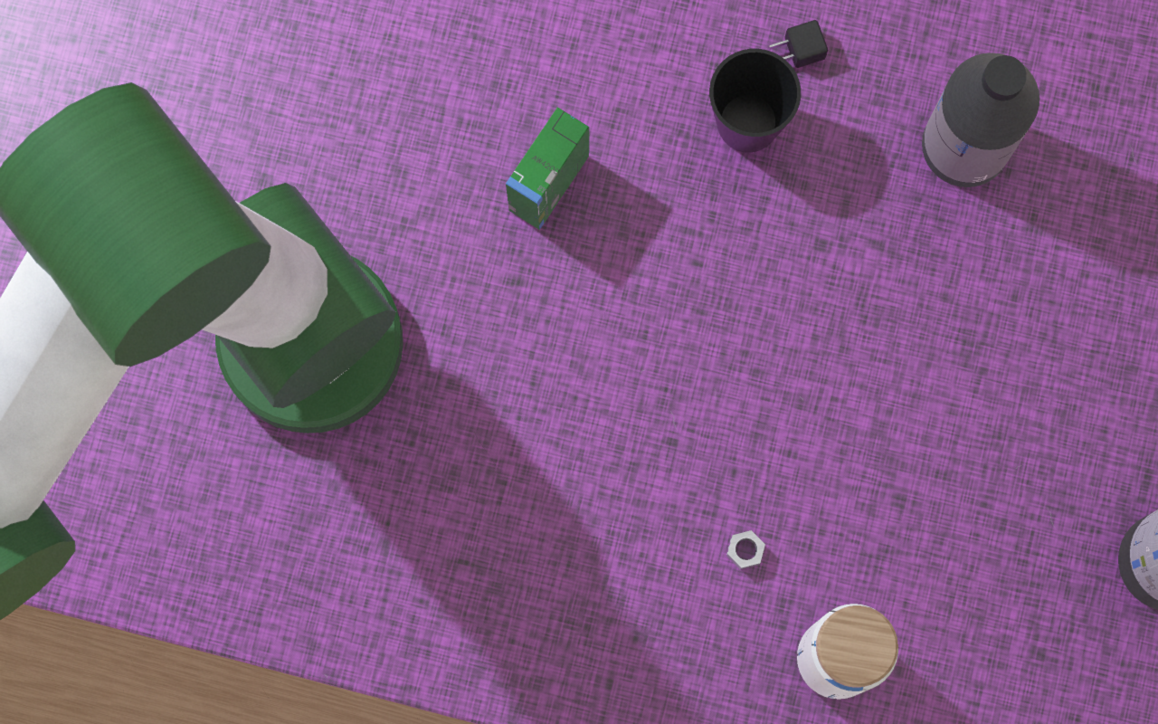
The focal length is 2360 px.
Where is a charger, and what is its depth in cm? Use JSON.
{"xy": [804, 43], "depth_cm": 185.3}
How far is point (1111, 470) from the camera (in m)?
1.813
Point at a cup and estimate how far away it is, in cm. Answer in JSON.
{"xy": [754, 98], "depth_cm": 186.5}
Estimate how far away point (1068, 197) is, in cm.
185.3
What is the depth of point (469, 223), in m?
1.851
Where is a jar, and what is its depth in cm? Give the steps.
Position in the image: (848, 652)
Edges: (828, 613), (866, 690)
Size in the image = √((866 − 828)² + (690 − 613)²) = 86 px
Physical size ≈ 5.9 cm
Depth = focal length × physical size ÷ size in the image = 2360 × 5.9 ÷ 86 = 161.9 cm
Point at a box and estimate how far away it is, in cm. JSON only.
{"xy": [548, 168], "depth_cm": 177.3}
